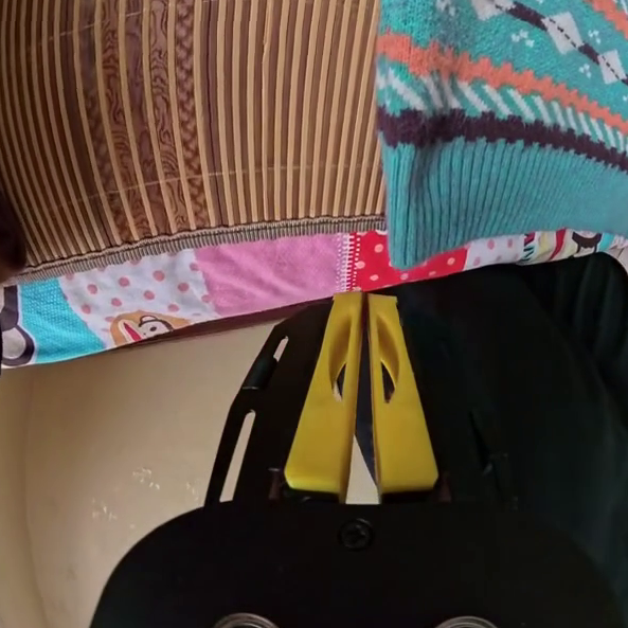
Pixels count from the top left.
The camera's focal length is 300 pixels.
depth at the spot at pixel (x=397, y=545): 44 mm
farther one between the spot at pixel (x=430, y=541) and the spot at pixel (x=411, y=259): the spot at pixel (x=411, y=259)
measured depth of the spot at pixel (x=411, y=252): 198 mm
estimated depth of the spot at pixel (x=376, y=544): 45 mm
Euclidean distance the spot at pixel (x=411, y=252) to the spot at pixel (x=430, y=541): 184 mm
